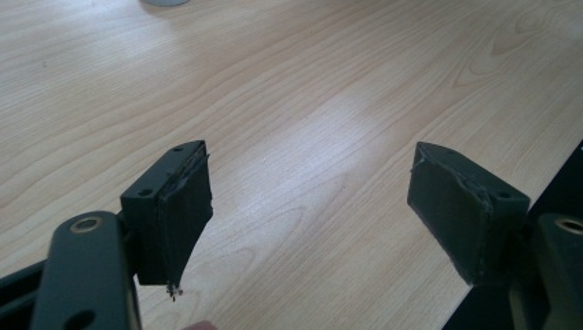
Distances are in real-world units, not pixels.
[INFO] point (58, 19) to point (303, 200) dist: 10.1 inches
[INFO] lens-to-point (58, 19) distance: 9.8 inches
[INFO] depth at point (303, 200): 7.6 inches
[INFO] estimated depth of point (322, 134): 8.6 inches
[INFO] real distance point (322, 134) to point (307, 183): 1.7 inches
[INFO] camera depth of point (403, 70): 10.3 inches
